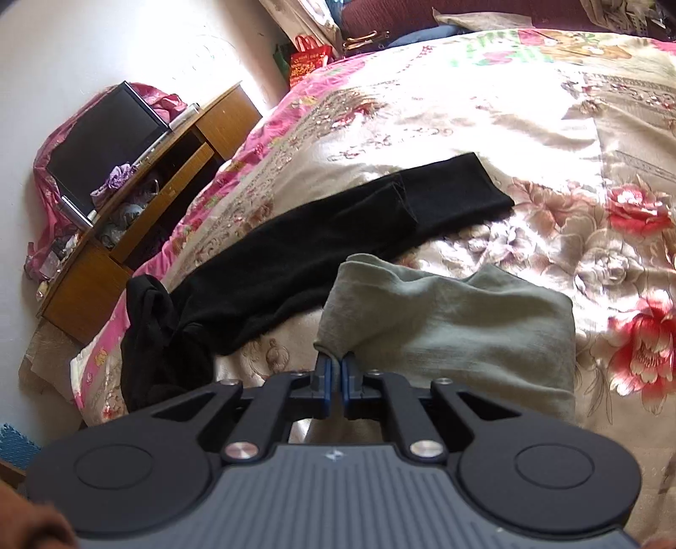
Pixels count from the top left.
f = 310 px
straight-line distance the black garment located at (x=321, y=249) to the floral bedspread located at (x=592, y=219)	12.8 inches.
depth at the wooden TV stand located at (x=140, y=202)	43.0 inches.
distance from camera to the black garment located at (x=321, y=249)	15.2 inches.
closer to viewer the point at (x=414, y=334) vs the floral bedspread located at (x=592, y=219)	The point at (x=414, y=334).
